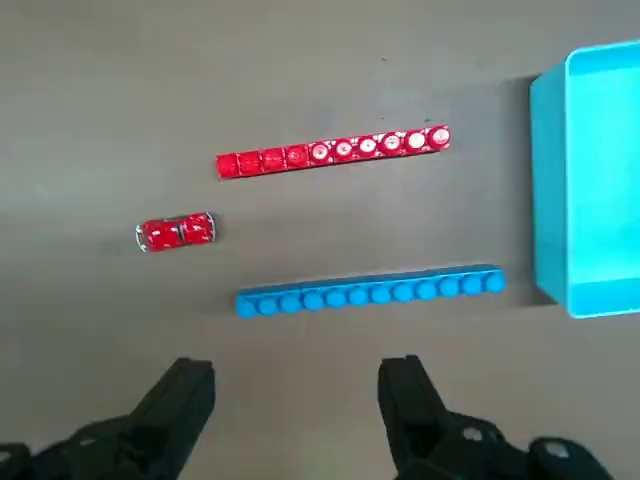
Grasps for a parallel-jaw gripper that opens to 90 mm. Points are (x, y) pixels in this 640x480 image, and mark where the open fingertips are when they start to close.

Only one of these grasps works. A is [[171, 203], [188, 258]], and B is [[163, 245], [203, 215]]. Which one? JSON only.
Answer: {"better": "A", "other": "too_narrow"}

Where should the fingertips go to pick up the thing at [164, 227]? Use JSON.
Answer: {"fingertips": [[171, 211], [180, 251]]}

